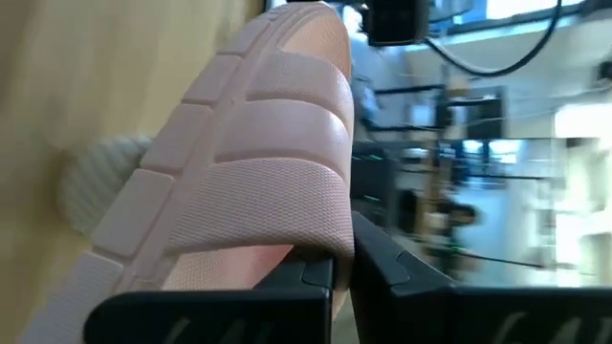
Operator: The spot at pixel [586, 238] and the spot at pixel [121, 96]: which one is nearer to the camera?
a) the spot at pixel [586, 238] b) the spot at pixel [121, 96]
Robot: b
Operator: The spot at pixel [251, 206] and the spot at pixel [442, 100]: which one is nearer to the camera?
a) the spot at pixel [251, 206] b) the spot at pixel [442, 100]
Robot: a
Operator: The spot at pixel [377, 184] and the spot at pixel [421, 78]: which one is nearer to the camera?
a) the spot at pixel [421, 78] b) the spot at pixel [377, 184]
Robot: b
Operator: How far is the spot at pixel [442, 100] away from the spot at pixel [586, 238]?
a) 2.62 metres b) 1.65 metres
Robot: a
